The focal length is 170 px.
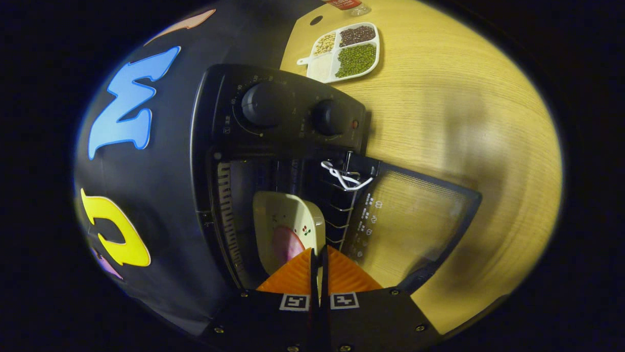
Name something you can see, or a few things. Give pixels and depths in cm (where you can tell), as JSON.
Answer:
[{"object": "oven door", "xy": [411, 224], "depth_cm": 15.7}, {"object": "black electric oven", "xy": [274, 147], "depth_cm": 12.4}, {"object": "cream plate", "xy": [286, 219], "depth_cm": 17.4}, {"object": "wooden bench", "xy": [463, 122]}, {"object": "white divided tray", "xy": [345, 50]}]

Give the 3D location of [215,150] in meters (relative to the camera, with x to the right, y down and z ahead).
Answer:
(-0.065, -0.020, 0.095)

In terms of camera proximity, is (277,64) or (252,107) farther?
(277,64)

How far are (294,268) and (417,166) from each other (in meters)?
0.168

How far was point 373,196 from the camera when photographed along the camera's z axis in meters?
0.196

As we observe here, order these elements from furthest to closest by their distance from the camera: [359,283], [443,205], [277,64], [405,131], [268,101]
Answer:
[277,64] > [405,131] > [443,205] > [268,101] > [359,283]

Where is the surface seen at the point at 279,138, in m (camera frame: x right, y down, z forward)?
(-0.026, -0.033, 0.123)

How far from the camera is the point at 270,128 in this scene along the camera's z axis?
0.115 metres

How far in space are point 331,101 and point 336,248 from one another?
0.190 metres

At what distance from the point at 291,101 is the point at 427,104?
0.147m

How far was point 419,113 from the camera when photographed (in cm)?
14.3

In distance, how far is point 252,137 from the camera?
109 millimetres

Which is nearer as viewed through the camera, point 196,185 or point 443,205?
point 196,185

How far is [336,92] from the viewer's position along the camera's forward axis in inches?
5.65

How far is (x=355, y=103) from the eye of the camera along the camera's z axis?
0.164 meters

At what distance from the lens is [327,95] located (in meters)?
0.137

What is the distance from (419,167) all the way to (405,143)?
3.5 cm

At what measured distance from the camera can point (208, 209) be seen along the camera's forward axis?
0.103 m
